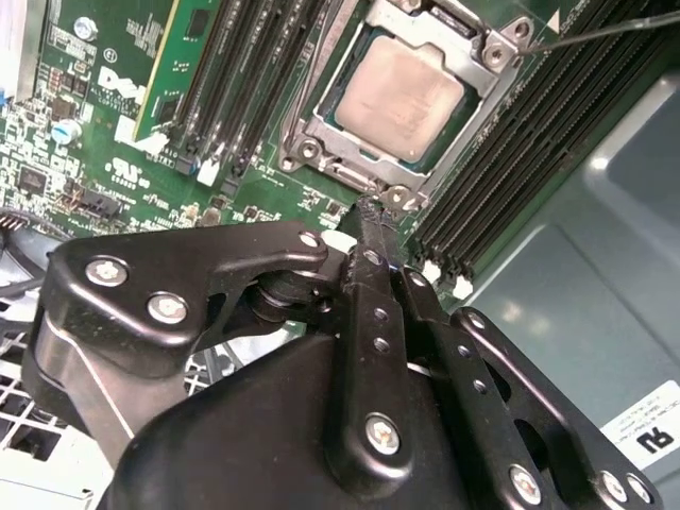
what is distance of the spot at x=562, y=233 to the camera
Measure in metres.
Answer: 0.190
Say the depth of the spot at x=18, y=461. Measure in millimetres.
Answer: 191
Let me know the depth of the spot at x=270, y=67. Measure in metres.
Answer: 0.169
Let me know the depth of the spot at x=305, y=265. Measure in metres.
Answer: 0.107
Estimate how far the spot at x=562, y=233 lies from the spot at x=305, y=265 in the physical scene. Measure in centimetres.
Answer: 13.8
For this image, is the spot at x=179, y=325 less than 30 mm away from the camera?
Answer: no
